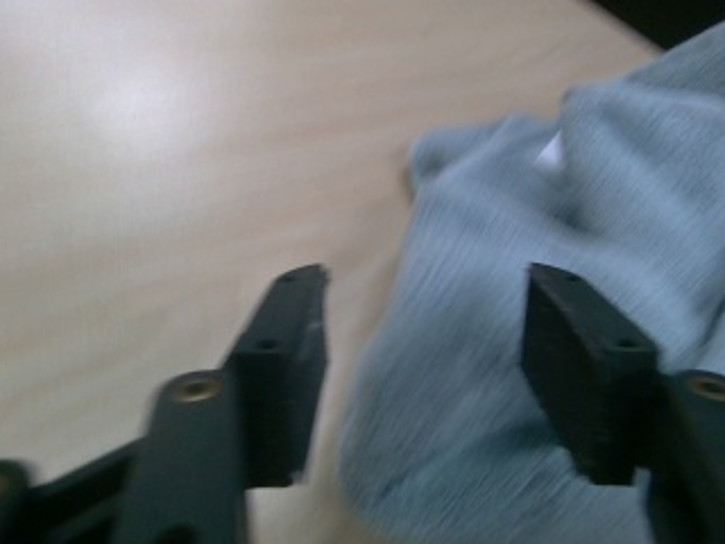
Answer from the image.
Tell me which of the point at (x=576, y=309) and the point at (x=98, y=318) is more distant from the lens.
The point at (x=98, y=318)

Which is at less depth: the point at (x=21, y=375) or the point at (x=148, y=452)?
The point at (x=148, y=452)

How far is the point at (x=21, y=375) away from the point at (x=132, y=413)? [millimeters] No need to be exact.
37 mm

Of the two, the point at (x=660, y=302) and the point at (x=359, y=41), which one is farther back?
The point at (x=359, y=41)

Please tell me the depth of the point at (x=132, y=413) as seen from the camera. [millimeters] No need to be exact.
162 mm

The point at (x=660, y=302) and the point at (x=98, y=318): distance? [millimeters] No need to be exact.
201 mm

how far is it the point at (x=359, y=41) to the point at (x=148, y=452)
[millimeters] No need to be exact.
319 mm

